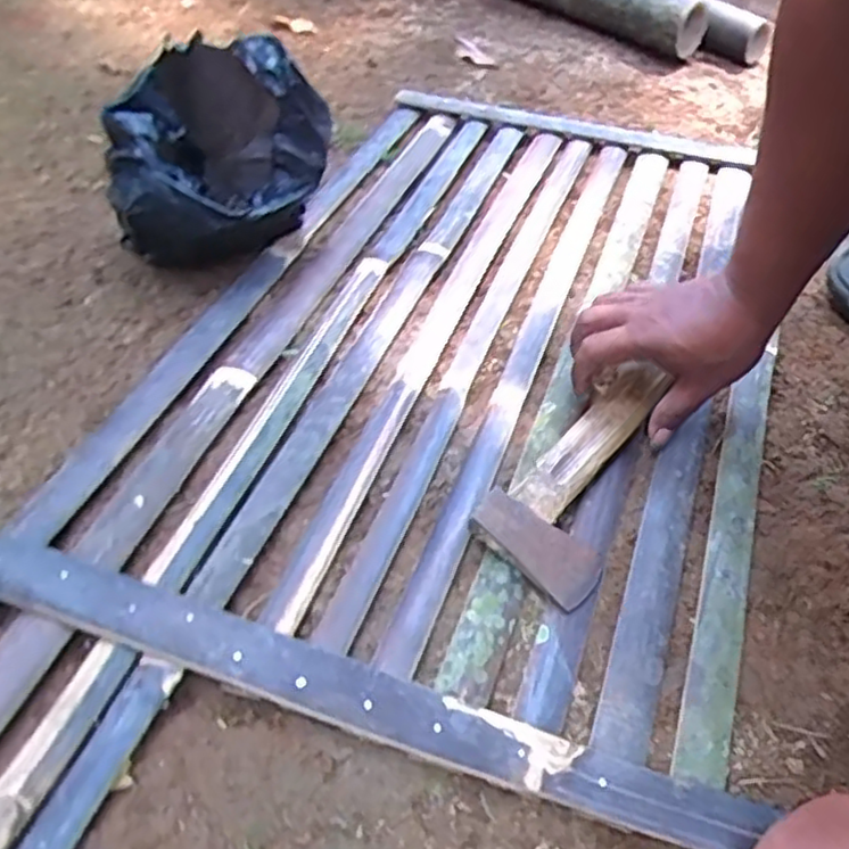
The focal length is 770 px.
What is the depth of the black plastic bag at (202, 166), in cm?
65.9
